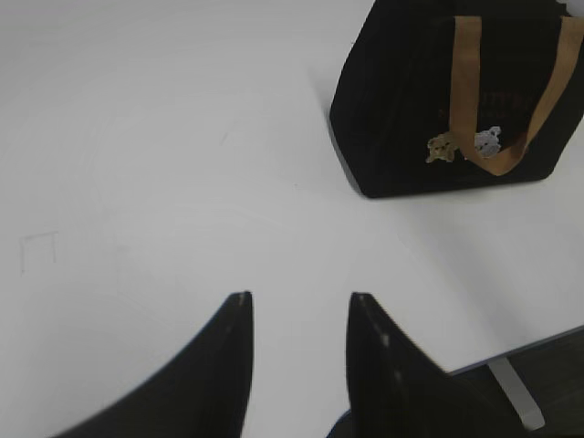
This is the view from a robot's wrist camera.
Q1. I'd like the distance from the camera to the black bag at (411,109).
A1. The depth is 33.2 centimetres.

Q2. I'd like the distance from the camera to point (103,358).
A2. The depth is 27.5 centimetres.

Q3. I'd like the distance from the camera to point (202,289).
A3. The depth is 31.1 centimetres.

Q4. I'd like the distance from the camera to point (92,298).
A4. The depth is 29.8 centimetres.

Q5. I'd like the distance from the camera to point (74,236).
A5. The depth is 32.8 centimetres.

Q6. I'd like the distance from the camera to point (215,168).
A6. The depth is 38.9 centimetres.

